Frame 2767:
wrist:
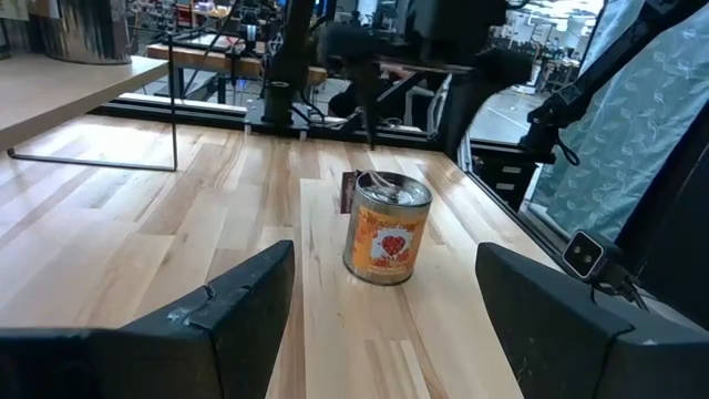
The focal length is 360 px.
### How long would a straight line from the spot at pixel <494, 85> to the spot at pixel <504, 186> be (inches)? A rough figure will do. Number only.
23

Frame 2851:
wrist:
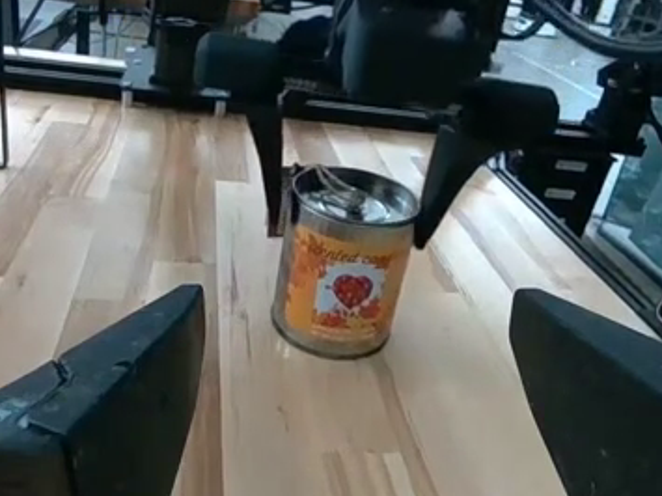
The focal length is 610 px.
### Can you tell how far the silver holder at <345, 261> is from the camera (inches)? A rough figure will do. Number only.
13

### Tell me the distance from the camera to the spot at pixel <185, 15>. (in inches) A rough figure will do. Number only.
26

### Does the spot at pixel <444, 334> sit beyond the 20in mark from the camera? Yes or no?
no

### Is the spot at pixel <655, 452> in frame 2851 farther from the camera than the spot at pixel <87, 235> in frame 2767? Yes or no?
no

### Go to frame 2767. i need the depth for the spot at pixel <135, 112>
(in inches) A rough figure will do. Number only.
27

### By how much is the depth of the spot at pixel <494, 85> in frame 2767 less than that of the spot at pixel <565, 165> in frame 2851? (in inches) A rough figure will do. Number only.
21

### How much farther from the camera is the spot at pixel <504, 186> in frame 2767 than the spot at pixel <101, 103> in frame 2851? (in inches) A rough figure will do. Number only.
7

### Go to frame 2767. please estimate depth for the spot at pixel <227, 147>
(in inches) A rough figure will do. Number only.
25

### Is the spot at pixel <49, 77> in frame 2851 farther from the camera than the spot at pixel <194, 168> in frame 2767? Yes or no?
yes

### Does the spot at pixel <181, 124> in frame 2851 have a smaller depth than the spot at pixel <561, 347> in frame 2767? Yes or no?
no

